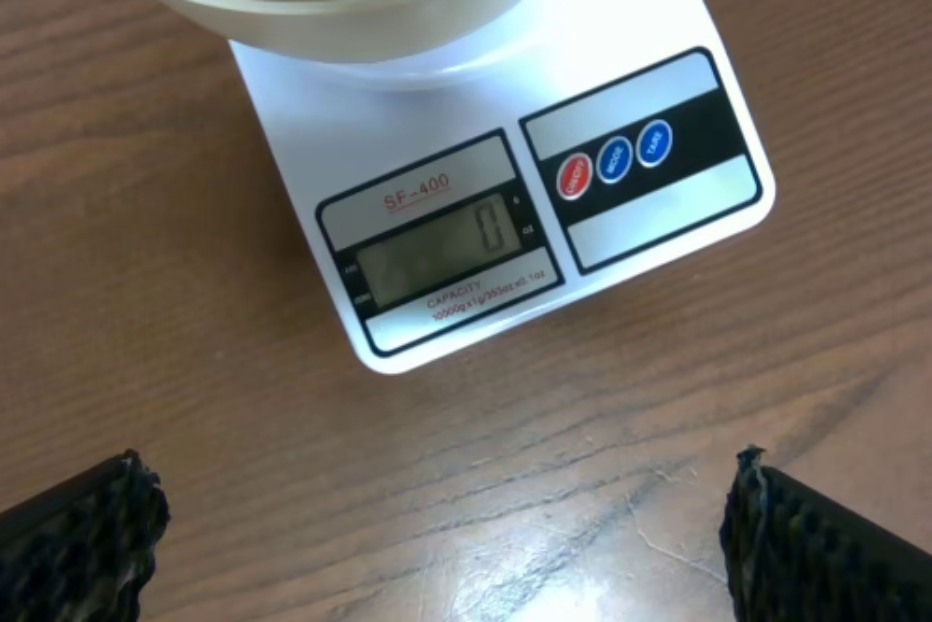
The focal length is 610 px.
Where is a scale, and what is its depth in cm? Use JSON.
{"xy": [520, 163], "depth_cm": 19.8}
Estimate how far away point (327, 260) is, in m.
0.199
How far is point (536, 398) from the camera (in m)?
0.212
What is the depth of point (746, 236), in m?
0.214
